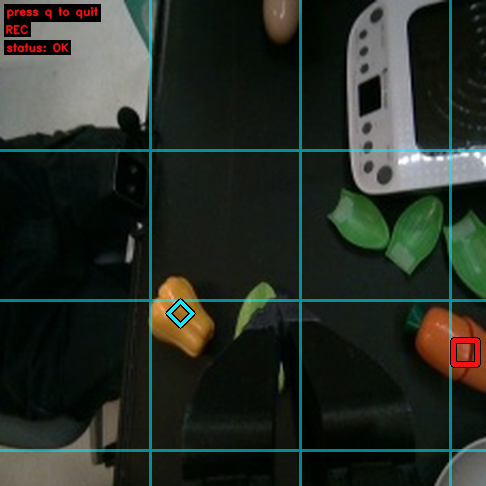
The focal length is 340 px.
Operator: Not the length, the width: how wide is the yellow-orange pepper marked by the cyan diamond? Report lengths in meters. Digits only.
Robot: 0.060
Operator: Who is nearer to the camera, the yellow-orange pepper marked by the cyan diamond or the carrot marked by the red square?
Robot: carrot
